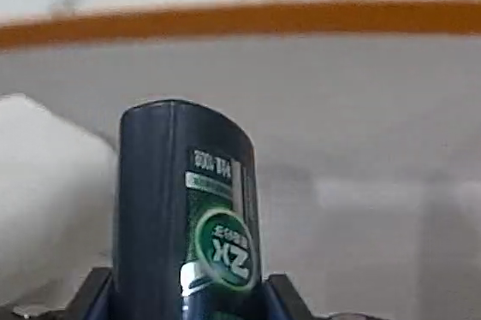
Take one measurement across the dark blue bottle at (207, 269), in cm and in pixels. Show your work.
True size ~ 3.0 cm
Edge pixels: (112, 270), (261, 269)
Apparent size = sqrt((261 - 112)**2 + (270 - 269)**2) = 149 px
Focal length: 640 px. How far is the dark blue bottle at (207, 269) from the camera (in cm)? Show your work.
Depth = focal length * true size / apparent size = 640 * 3.0 / 149 = 12.9 cm
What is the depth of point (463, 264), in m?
0.266
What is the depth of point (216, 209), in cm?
13.3
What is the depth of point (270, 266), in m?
0.293
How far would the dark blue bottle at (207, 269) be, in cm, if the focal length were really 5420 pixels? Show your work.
Depth = focal length * true size / apparent size = 5420 * 3.0 / 149 = 109.1 cm
